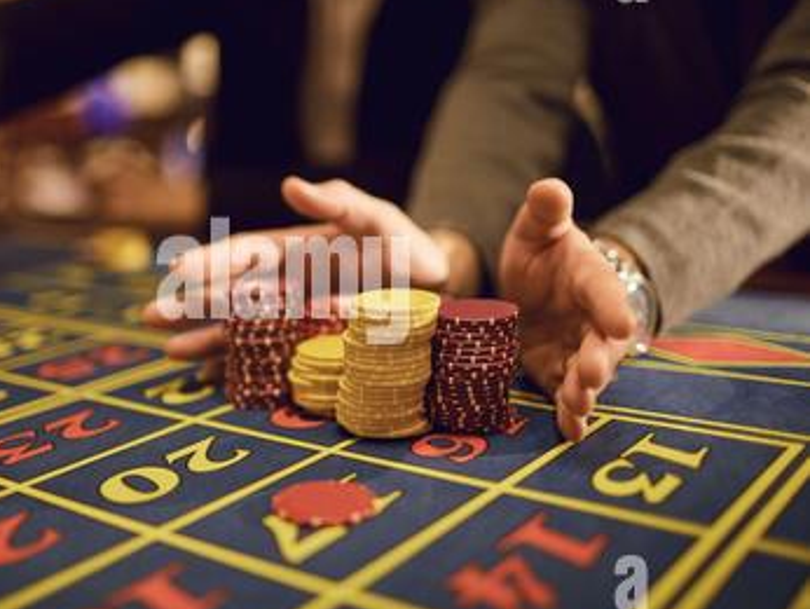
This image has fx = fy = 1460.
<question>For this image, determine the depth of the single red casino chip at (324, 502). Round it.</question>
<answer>54 cm</answer>
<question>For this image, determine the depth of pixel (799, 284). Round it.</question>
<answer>86 cm</answer>
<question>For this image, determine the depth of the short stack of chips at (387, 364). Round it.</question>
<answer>62 cm</answer>
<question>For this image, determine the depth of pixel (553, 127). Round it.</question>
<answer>86 cm</answer>
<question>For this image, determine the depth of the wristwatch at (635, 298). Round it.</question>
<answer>69 cm</answer>
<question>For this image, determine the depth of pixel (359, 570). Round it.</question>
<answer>50 cm</answer>
